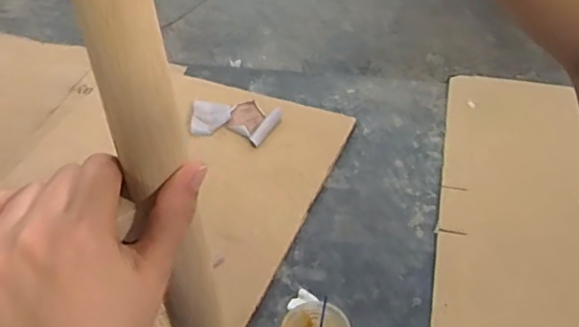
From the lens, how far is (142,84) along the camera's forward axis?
266mm

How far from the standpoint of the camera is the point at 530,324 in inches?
36.08

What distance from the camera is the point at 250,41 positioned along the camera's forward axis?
2.71 meters

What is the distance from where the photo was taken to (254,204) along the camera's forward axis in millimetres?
1239

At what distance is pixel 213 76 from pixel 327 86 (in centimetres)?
33.7

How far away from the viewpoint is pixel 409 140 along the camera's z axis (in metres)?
1.36

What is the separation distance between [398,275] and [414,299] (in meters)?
0.06

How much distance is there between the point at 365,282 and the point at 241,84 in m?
0.72

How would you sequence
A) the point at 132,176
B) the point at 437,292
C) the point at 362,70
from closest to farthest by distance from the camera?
the point at 132,176, the point at 437,292, the point at 362,70

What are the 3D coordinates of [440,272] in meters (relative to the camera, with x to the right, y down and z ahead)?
(0.304, 0.220, 1.098)

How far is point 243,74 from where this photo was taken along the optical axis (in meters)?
1.59

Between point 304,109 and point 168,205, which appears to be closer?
point 168,205

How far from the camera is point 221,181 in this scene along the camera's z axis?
1281mm

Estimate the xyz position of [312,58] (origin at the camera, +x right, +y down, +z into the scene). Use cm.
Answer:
(11.1, -50.5, 262.5)

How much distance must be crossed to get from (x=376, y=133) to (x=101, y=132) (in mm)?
710

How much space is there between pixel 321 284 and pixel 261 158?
0.37 metres

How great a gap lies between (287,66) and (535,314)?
192.3 cm

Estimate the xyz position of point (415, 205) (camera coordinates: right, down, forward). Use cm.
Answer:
(28.1, 9.3, 121.8)

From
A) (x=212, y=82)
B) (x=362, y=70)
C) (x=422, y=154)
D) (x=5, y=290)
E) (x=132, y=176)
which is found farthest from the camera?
(x=362, y=70)

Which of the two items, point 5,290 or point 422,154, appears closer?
point 5,290

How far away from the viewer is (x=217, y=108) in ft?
4.69

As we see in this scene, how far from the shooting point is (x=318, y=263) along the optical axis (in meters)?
1.14

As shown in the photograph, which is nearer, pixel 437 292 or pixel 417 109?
pixel 437 292
